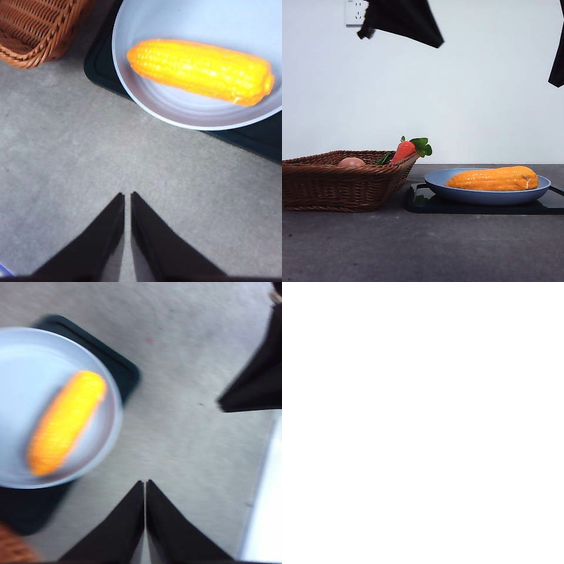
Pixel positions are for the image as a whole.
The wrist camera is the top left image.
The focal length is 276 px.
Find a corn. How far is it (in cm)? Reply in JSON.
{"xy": [201, 70], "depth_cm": 24.1}
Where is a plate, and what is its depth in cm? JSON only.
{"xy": [219, 12], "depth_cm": 29.0}
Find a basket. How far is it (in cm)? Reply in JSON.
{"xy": [17, 22], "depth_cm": 35.7}
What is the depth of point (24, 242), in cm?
30.1
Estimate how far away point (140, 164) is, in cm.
28.3
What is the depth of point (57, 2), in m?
0.346
